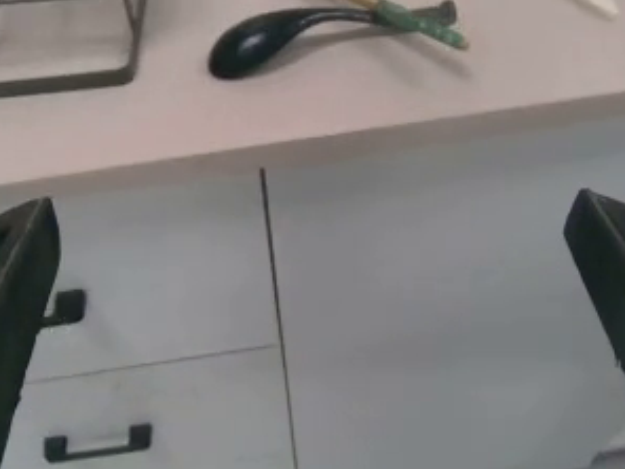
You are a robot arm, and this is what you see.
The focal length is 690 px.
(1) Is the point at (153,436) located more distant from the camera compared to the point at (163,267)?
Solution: yep
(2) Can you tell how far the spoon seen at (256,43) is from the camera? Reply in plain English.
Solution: That's 0.418 m.
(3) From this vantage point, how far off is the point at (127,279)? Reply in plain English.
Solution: The point at (127,279) sits about 0.478 m away.
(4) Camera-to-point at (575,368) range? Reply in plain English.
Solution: It's about 0.707 m away.
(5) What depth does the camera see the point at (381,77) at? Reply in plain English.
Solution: I'd say 0.423 m.
